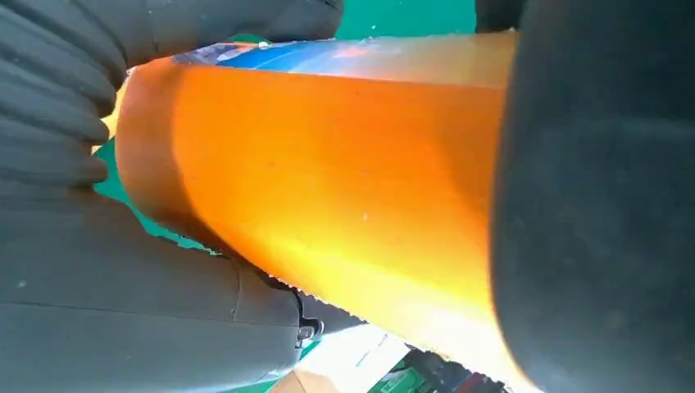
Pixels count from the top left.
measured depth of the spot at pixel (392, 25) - 332mm
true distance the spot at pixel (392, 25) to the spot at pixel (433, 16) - 56mm
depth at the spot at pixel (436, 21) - 362mm
